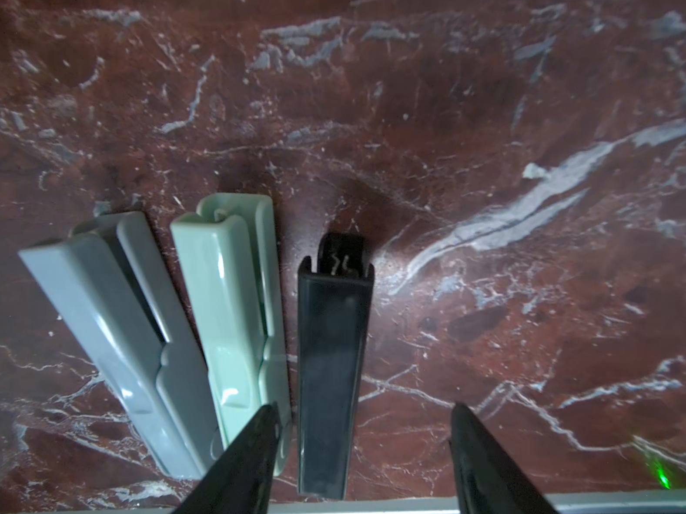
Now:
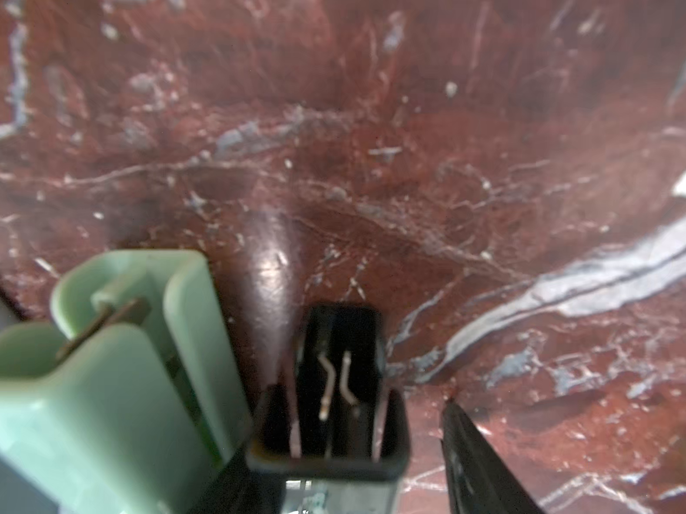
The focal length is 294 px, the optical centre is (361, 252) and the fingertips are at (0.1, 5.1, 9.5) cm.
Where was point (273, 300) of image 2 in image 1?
[305, 230]
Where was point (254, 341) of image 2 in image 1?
[290, 259]
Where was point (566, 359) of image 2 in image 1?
[480, 282]
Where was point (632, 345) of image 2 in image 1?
[518, 273]
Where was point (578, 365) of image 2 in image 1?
[488, 287]
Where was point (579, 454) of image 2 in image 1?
[498, 361]
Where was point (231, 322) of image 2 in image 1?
[279, 244]
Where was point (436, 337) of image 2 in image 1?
[401, 261]
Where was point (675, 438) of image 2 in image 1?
[559, 350]
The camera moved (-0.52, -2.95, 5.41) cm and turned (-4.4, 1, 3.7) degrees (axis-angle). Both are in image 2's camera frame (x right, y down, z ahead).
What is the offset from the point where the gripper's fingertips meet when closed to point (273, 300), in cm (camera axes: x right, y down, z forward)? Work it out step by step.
Match in image 1: (305, 230)
Lens distortion: small
Corrected for the turn = (305, 230) rotated by (4.4, -1, -3.7) degrees = (297, 211)
Disparity in y = 211 - 300 = -89 px
Pixels from centre = 211 - 252 = -41 px
Depth = (focal length × move down - pixels from centre × move ahead) / disparity = (294 × (-2.95) - (-41) × 5.41) / (-89) = (-867.3 - (-221.81)) / (-89) = -645.49 / (-89) = 7.3 cm
Right of the camera = (x - centre x) × depth / focal length = (273 - 361) × 7.3 / 294 = -2.2 cm
Down from the camera = (y - centre y) × depth / focal length = (300 - 252) × 7.3 / 294 = 1.2 cm
From the fingertips = (right, down, depth) - fingertips = (-2.2, 1.2, 7.3) - (0.1, 5.1, 9.5) = (-2.3, -3.9, -2.2) cm
Between the fingers? no
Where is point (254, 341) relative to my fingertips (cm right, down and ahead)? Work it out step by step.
Match in image 1: (290, 259)
Lens distortion: small
Corrected for the turn = (290, 259) rotated by (4.4, -1, -3.7) degrees = (284, 241)
Disparity in y = 241 - 341 = -100 px
Pixels from centre = 241 - 252 = -11 px
Depth = (focal length × move down - pixels from centre × move ahead) / disparity = (294 × (-2.95) - (-11) × 5.41) / (-100) = (-867.3 - (-59.51)) / (-100) = -807.79 / (-100) = 8.1 cm
Right of the camera ≈ -3.0 cm
Down from the camera ≈ 2.3 cm
From the fingertips = (right, down, depth) - fingertips = (-3.0, 2.3, 8.1) - (0.1, 5.1, 9.5) = (-3.1, -2.8, -1.4) cm
Between the fingers? no
